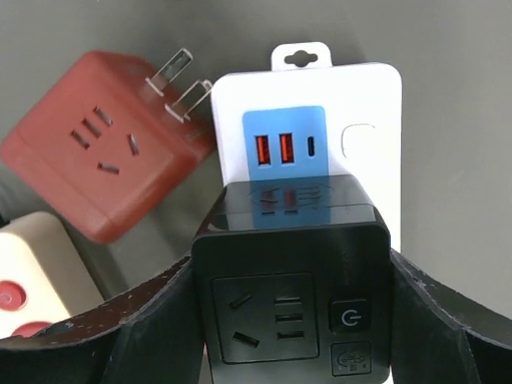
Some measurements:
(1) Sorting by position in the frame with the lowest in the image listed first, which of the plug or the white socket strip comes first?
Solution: The plug
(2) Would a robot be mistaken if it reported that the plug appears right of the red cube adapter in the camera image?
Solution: No
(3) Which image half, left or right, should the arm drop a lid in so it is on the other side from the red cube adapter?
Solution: Right
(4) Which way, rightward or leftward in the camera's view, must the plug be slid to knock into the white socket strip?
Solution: Rightward
